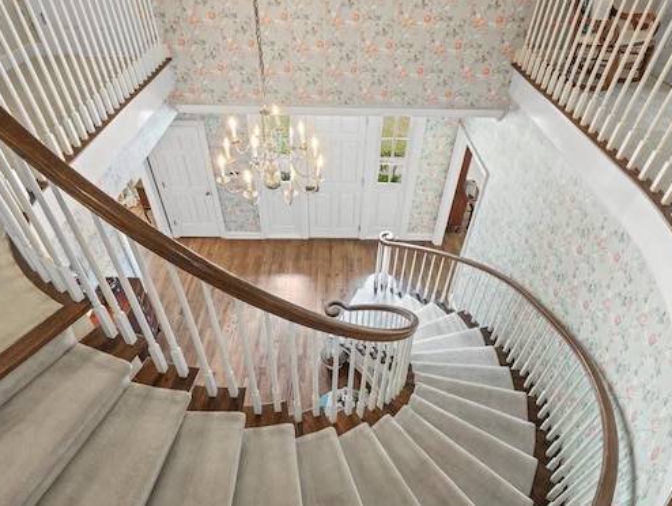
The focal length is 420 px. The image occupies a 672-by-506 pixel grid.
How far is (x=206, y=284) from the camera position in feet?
4.91

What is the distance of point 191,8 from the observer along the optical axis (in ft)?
11.8

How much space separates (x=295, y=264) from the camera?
5.98 meters

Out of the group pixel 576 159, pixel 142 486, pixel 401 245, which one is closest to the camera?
pixel 142 486

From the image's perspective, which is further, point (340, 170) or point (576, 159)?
point (340, 170)

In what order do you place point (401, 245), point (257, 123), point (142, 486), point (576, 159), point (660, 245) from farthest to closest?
point (257, 123) > point (401, 245) > point (576, 159) > point (660, 245) > point (142, 486)

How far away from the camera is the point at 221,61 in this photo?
3.90 m

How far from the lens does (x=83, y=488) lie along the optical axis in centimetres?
128

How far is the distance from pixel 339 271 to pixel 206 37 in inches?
130

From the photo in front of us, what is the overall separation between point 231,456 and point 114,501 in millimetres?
421

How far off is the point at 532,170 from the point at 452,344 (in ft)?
5.69

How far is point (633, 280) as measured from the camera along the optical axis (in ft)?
7.83

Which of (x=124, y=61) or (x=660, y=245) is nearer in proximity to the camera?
(x=660, y=245)

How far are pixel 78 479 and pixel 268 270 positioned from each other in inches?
181

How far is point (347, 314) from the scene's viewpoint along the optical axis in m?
4.74

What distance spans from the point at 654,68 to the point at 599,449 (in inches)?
132

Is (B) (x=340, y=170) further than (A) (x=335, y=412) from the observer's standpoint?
Yes

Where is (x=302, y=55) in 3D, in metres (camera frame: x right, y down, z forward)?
(-0.31, -1.82, 3.85)

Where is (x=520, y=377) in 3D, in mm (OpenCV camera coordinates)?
(1514, 1022, 3394)

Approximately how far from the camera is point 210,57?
3876 mm

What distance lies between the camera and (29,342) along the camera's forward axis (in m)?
1.41

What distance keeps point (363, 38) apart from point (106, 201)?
3.18 meters

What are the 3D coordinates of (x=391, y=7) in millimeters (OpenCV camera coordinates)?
(473, -2102, 3582)
